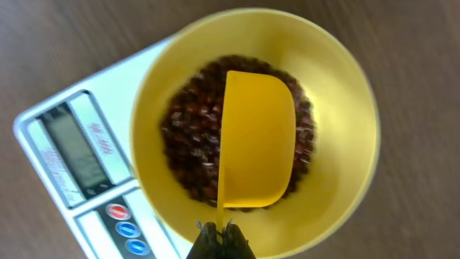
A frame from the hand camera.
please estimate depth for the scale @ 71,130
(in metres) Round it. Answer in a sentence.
Seen from the camera, the scale @ 71,130 lies at a depth of 0.18 m.
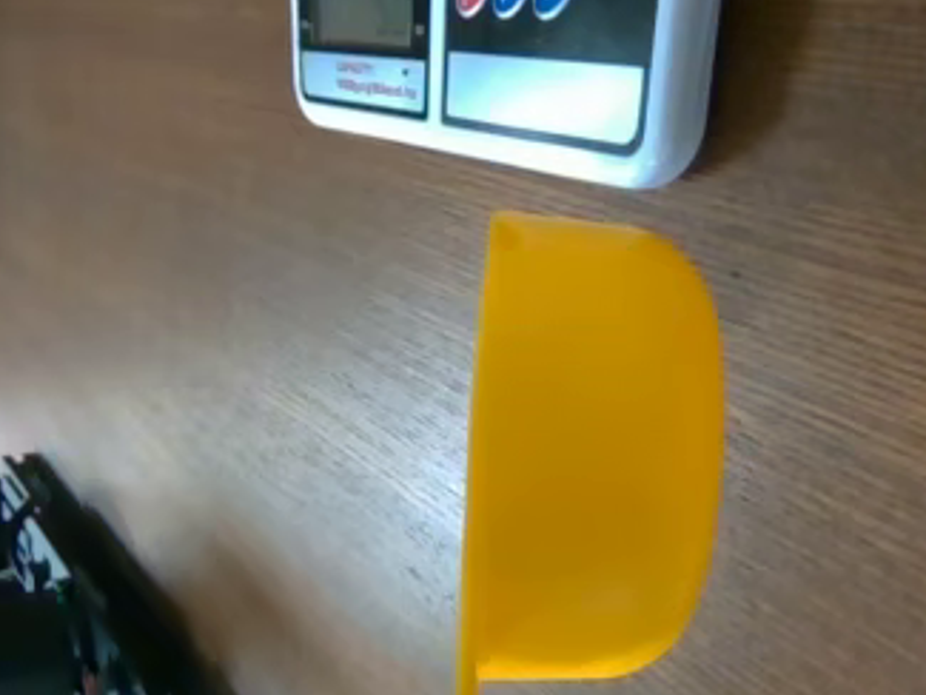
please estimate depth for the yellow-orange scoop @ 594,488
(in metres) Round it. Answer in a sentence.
Seen from the camera, the yellow-orange scoop @ 594,488 lies at a depth of 0.10 m.
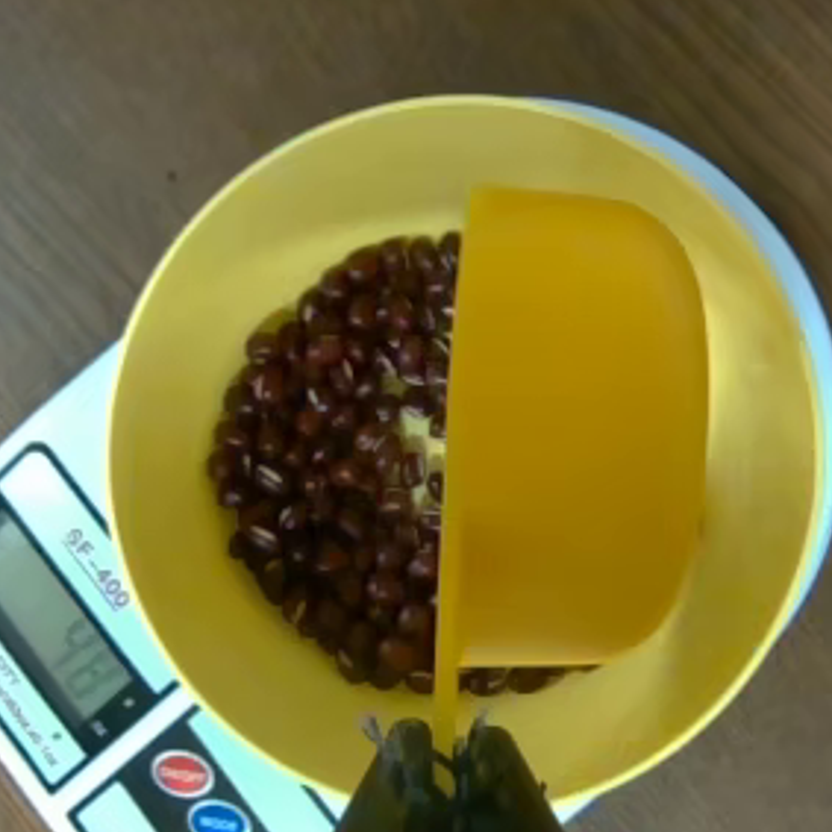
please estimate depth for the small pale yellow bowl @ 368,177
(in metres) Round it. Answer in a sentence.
Seen from the camera, the small pale yellow bowl @ 368,177 lies at a depth of 0.18 m.
